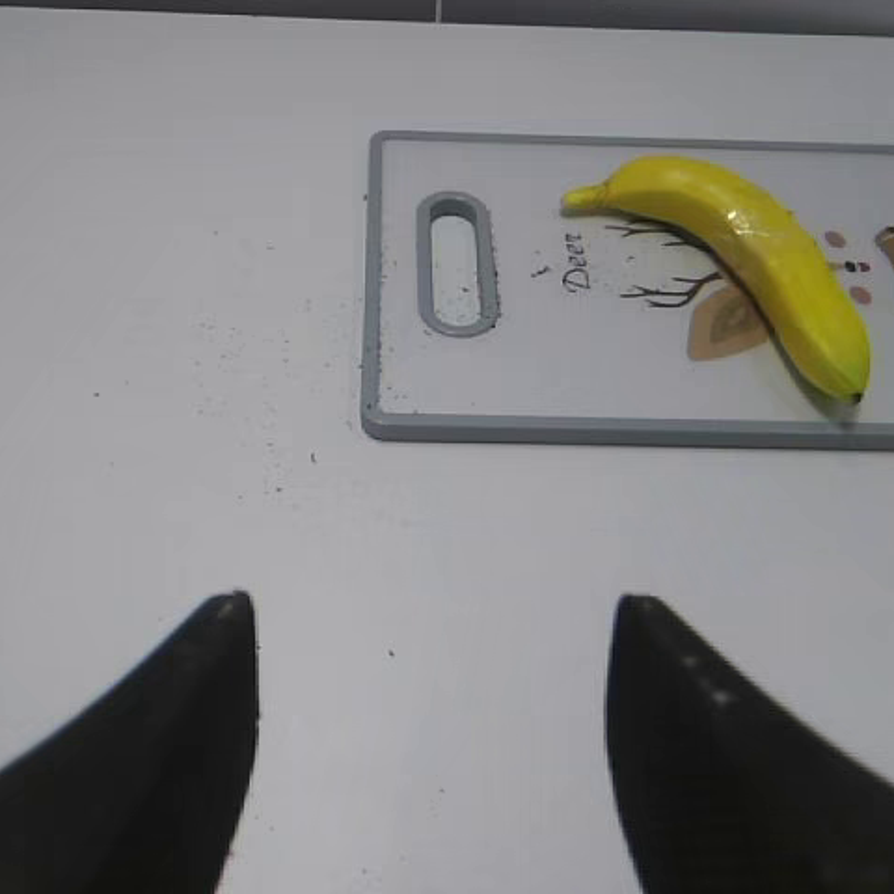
Give the lateral move that would center the gripper on the board at [636, 401]. (Unit: centimetres)
9.7 to the right
would 42 cm of forward travel leave the gripper short of the board at [636, 401]
No.
